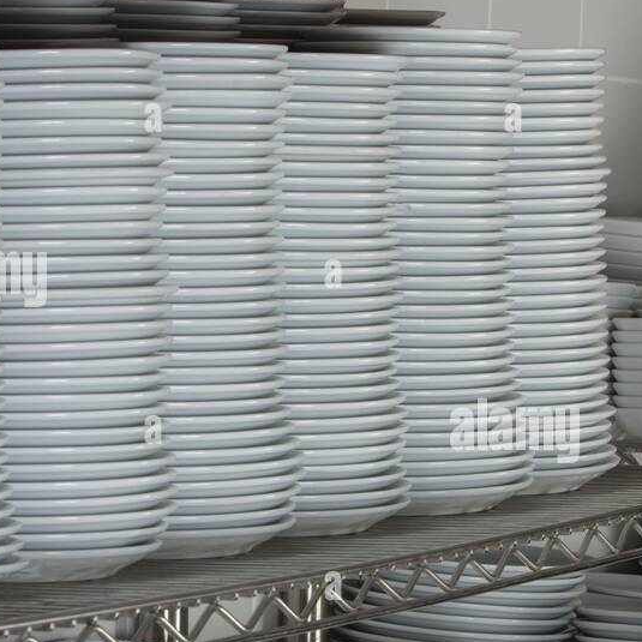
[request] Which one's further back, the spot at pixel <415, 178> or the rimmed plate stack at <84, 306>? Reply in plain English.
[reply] The spot at pixel <415, 178> is further.
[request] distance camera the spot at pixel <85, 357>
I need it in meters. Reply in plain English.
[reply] 1.65 metres, roughly.
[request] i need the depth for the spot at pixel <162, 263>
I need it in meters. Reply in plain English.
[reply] 1.69 metres or so.
